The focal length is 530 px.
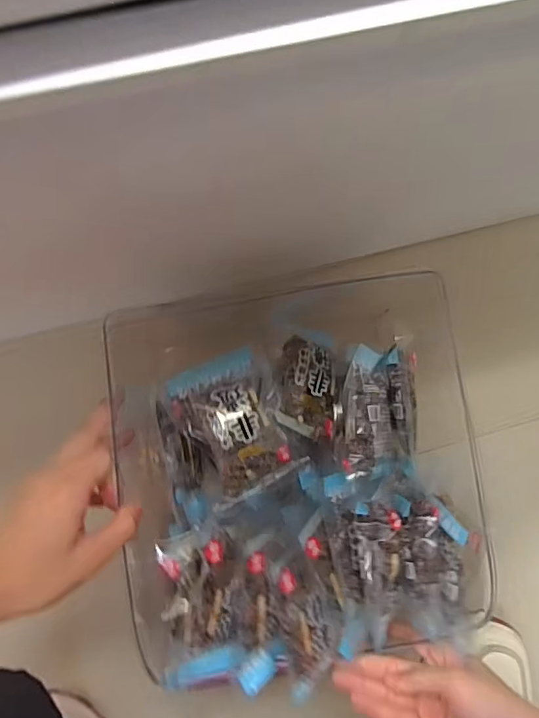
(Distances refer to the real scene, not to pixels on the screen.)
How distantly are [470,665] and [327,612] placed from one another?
10.5 cm

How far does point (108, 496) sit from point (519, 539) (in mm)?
425

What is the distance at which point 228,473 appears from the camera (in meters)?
0.402

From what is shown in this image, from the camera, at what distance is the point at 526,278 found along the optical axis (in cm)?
54.9

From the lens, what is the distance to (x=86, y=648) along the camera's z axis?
50.1 cm

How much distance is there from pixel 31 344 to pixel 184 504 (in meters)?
0.254

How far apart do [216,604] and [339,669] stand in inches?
4.50

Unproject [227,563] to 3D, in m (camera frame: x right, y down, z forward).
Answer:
(-0.030, 0.145, 0.373)

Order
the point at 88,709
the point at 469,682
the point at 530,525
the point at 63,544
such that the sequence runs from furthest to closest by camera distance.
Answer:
the point at 530,525 > the point at 88,709 > the point at 469,682 > the point at 63,544

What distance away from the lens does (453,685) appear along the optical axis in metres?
0.362

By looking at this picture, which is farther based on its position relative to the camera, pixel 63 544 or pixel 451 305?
pixel 451 305

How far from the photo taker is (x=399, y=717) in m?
0.379

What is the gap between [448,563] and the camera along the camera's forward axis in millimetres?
374

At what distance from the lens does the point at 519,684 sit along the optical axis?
45.6 centimetres

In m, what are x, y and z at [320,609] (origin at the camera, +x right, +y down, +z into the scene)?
(0.039, 0.188, 0.395)

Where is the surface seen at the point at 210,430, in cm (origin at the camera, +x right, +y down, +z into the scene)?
(-4.5, 5.5, 40.3)

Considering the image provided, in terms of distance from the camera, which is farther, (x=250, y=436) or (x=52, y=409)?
(x=52, y=409)

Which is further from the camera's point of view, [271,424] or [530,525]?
[530,525]

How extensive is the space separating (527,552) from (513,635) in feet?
0.327

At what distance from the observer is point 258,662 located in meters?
0.379

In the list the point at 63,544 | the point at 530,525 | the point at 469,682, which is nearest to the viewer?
the point at 63,544

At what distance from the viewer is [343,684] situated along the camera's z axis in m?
0.393

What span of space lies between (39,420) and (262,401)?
0.963 ft
